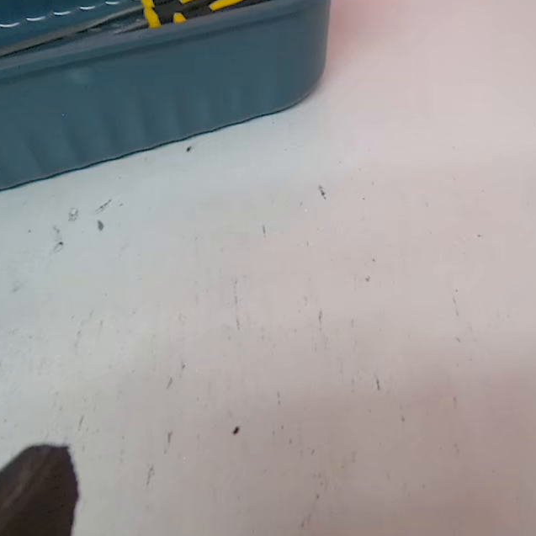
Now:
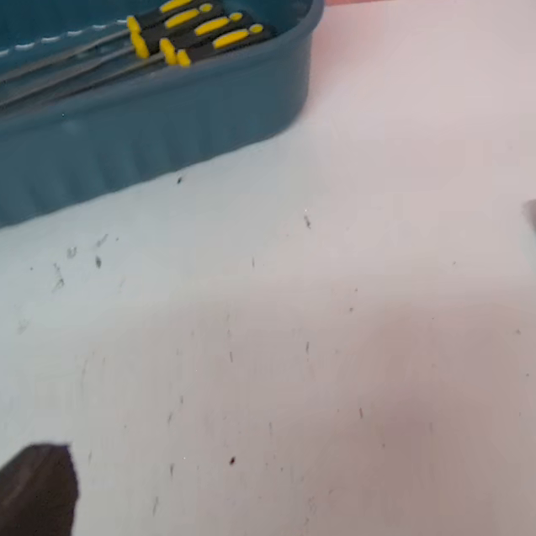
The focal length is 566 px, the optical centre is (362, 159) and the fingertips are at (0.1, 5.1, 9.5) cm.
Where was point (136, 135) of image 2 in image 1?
[146, 93]
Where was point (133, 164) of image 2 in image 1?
[141, 127]
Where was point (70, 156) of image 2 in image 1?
[76, 112]
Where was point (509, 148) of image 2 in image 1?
out of view
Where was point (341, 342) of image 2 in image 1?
[356, 312]
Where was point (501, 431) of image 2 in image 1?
[533, 406]
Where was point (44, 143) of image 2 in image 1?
[49, 93]
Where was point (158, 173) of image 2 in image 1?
[167, 140]
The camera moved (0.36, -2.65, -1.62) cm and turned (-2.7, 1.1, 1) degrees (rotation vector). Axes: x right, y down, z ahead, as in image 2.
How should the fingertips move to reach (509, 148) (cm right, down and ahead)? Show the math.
In image 1: out of view, so can't triangulate
Estimated depth ≈ 31.7 cm
Right of the camera = (x - centre x) × depth / focal length = (509 - 362) × 31.7 / 566 = 8.2 cm
Down from the camera = (y - centre y) × depth / focal length = (148 - 159) × 31.7 / 566 = -0.6 cm
Offset = (right, down, depth) - fingertips = (8.2, -0.6, 31.7) - (0.1, 5.1, 9.5) = (8.1, -5.7, 22.2) cm
Between the fingers? no
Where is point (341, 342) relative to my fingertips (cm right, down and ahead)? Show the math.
In image 1: (356, 312)
Lens distortion: small
With the camera's turn undone = (356, 312) rotated by (2.7, -1.1, -1) degrees = (348, 284)
Shift in y = 284 - 342 = -58 px
Pixels from centre = 284 - 159 = 125 px
Depth = (focal length × move down - pixels from centre × move ahead) / shift = (566 × (-2.65) - 125 × (-1.62)) / (-58) = (-1499.9 - (-202.5)) / (-58) = -1297.4 / (-58) = 22.4 cm
Right of the camera ≈ -0.8 cm
Down from the camera ≈ 6.7 cm
Offset = (right, down, depth) - fingertips = (-0.8, 6.7, 22.4) - (0.1, 5.1, 9.5) = (-0.9, 1.6, 12.9) cm
Between the fingers? no
